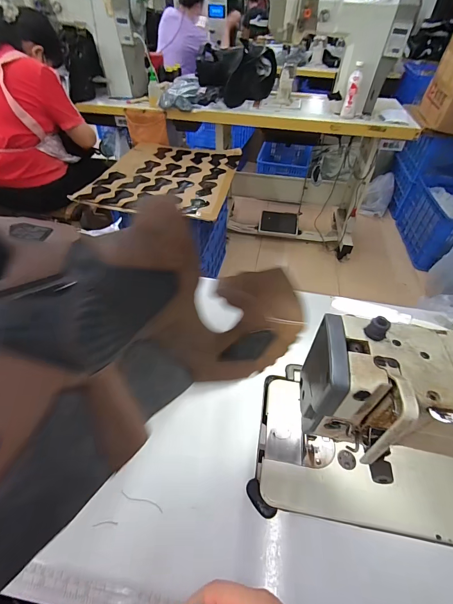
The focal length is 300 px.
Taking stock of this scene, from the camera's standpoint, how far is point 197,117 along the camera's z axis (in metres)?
1.437

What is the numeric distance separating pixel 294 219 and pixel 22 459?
2009 mm

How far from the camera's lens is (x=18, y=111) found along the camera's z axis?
1.066 meters

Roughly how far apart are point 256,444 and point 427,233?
75.34 inches

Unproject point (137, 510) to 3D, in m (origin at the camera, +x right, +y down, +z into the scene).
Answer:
(-0.106, 0.250, 0.359)

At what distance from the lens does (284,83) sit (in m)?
1.402

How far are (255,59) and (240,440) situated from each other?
5.302ft

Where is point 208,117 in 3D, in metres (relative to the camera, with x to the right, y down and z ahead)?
(-0.088, -0.911, 1.461)

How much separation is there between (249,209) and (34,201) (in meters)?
1.357

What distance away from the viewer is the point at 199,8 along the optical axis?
2121 millimetres

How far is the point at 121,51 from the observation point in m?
1.436

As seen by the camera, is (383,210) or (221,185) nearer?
(221,185)

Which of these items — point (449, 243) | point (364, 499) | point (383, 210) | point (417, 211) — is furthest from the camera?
point (383, 210)

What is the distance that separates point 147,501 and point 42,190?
1.470m

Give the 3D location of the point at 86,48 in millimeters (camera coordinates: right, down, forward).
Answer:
(-692, -1251, 1458)

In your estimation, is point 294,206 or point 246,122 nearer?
point 246,122

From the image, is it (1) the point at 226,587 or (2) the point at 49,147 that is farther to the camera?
(2) the point at 49,147

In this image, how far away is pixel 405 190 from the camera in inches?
83.47

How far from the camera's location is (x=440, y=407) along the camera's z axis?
228 mm

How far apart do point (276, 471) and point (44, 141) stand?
4.553ft

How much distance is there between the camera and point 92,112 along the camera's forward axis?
152.3cm

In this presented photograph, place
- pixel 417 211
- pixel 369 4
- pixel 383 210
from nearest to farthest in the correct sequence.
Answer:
pixel 369 4, pixel 417 211, pixel 383 210

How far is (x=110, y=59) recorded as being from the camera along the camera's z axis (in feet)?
4.836
